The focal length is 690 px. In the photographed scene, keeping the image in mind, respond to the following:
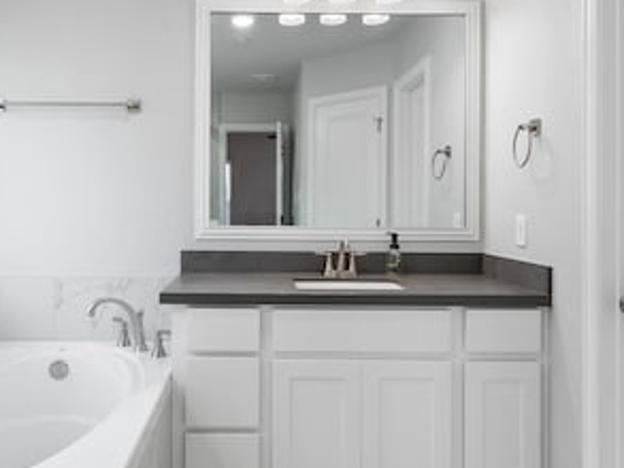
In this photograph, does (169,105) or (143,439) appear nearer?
(143,439)

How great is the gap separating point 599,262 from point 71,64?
2.15 meters

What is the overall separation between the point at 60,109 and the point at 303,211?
1.12 meters

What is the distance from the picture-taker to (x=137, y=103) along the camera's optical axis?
112 inches

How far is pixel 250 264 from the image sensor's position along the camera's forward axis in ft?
9.59

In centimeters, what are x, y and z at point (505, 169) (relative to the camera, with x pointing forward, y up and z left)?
(278, 25, -75)

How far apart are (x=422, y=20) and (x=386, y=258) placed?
1.03 meters

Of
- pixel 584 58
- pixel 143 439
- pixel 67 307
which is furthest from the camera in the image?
pixel 67 307

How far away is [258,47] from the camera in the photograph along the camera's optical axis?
9.60ft

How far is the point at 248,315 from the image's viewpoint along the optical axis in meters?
2.36

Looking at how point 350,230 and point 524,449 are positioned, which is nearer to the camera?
point 524,449

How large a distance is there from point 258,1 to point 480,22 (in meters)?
0.94

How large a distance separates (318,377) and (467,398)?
0.52m

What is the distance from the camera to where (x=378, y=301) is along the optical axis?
7.80ft

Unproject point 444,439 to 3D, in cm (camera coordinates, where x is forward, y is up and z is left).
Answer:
(241, -71, -44)

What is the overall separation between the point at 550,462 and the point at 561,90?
4.09 feet

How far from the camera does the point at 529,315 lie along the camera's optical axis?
243cm

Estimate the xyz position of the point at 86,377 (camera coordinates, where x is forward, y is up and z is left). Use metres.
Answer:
(2.56, -0.55, 0.87)

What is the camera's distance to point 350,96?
299 cm

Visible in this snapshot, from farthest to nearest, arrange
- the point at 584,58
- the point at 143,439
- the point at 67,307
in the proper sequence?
the point at 67,307 → the point at 584,58 → the point at 143,439

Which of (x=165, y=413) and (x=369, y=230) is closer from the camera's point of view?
(x=165, y=413)

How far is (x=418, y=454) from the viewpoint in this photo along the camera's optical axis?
94.7 inches

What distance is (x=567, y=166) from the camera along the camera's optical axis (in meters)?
2.26
